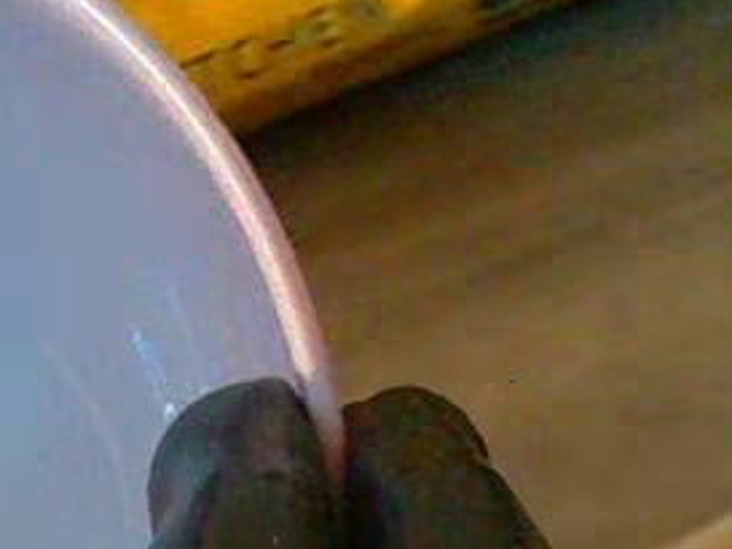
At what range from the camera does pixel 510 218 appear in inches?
8.83

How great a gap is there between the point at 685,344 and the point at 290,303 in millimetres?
115

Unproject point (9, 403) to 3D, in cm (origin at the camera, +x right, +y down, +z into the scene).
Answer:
(-4.5, 1.6, 13.0)

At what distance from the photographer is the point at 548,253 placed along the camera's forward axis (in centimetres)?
21.5

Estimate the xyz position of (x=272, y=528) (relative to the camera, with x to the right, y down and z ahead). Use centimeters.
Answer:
(-0.6, 1.6, 6.8)

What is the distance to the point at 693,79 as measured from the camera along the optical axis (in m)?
0.231

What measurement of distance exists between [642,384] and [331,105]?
121mm

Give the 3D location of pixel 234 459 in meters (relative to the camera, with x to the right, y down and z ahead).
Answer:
(-0.009, 0.013, 0.075)

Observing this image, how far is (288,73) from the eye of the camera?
0.257m

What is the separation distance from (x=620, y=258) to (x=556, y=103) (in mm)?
48

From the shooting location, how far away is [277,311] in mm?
90

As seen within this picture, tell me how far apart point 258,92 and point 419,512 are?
7.85 inches

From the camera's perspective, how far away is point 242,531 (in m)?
0.067

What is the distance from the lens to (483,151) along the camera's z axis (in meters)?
0.240

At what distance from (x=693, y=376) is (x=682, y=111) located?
0.065m

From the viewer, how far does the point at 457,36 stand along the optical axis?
0.850 ft

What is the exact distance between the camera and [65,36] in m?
0.101
